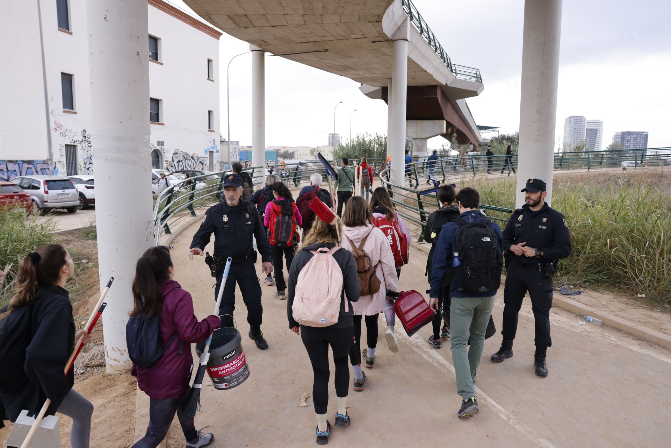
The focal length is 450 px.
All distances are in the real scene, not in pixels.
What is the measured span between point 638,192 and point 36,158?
2767cm

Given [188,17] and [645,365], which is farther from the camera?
[188,17]

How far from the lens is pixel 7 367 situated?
2.67 meters

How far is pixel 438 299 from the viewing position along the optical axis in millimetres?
5316

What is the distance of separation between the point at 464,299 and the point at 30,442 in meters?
3.36

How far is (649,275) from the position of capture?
22.8 ft

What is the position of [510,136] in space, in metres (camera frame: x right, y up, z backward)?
(16.91, 8.46, -43.47)

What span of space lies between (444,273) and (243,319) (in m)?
3.41

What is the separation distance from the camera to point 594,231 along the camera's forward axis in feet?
25.7

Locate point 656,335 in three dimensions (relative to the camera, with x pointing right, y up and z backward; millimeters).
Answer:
(4026, -1397, -5645)

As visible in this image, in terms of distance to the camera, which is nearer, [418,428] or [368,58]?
[418,428]

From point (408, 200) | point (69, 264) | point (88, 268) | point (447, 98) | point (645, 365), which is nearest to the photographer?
point (69, 264)

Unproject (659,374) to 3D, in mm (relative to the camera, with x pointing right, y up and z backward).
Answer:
(3488, -1621, -4848)

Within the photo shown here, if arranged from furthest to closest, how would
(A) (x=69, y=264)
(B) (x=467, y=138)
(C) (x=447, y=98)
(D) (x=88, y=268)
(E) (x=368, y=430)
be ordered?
1. (B) (x=467, y=138)
2. (C) (x=447, y=98)
3. (D) (x=88, y=268)
4. (E) (x=368, y=430)
5. (A) (x=69, y=264)

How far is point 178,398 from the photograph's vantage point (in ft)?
10.5

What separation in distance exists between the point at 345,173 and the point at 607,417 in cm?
931

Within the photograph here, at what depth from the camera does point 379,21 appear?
14.4 m

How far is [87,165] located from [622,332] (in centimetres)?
2927

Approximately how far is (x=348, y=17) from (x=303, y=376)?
12077 millimetres

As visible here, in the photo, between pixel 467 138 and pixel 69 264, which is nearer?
pixel 69 264

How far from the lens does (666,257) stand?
6.85 m

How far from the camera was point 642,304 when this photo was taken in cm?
676

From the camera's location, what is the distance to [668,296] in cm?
673
